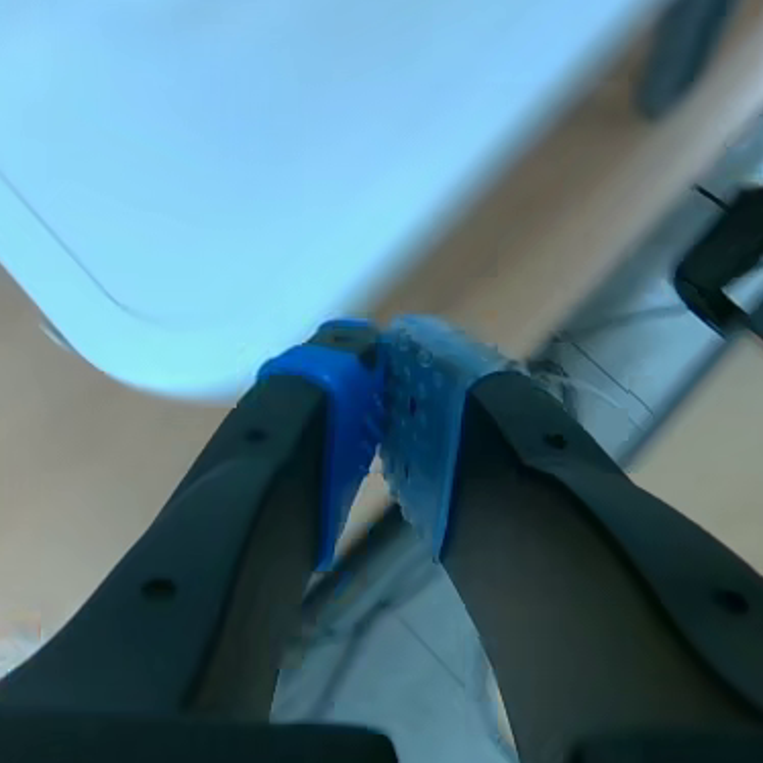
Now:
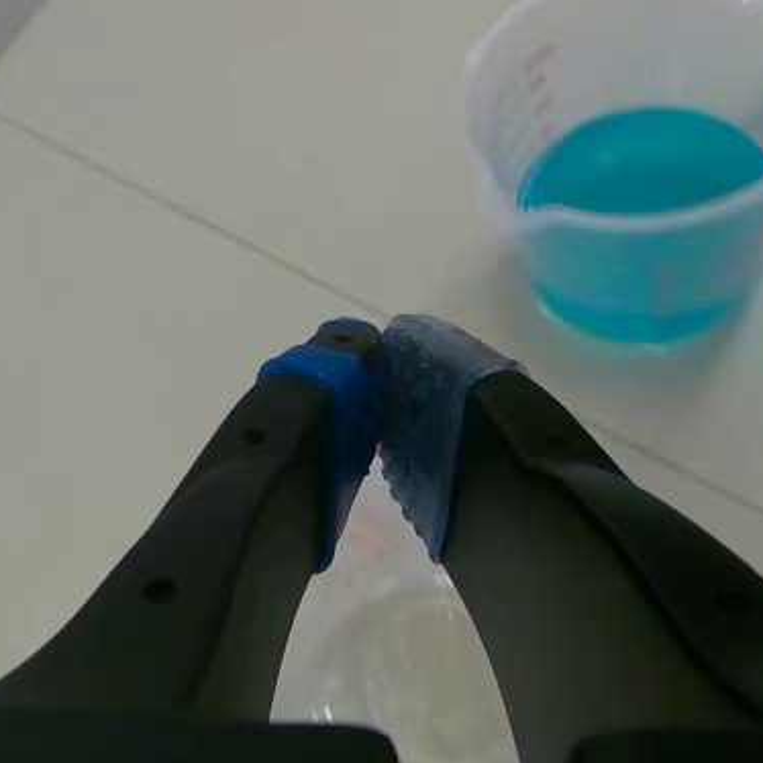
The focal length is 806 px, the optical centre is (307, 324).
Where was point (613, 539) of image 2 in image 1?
on the gripper
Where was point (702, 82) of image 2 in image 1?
out of view
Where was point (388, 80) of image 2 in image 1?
out of view
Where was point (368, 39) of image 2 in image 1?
out of view
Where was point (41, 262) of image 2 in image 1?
out of view
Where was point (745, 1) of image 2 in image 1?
out of view
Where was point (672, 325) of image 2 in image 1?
out of view
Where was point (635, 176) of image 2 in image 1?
out of view
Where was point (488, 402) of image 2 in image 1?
on the gripper
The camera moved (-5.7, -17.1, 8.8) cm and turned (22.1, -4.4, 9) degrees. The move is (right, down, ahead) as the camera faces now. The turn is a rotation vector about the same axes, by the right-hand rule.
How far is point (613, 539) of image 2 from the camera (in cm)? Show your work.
Match in image 1: it moves with the camera, so can't triangulate
Estimated depth ≈ 7.5 cm
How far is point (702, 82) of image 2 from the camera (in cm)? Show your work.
Match in image 1: out of view, so can't triangulate
Estimated depth ≈ 24.9 cm
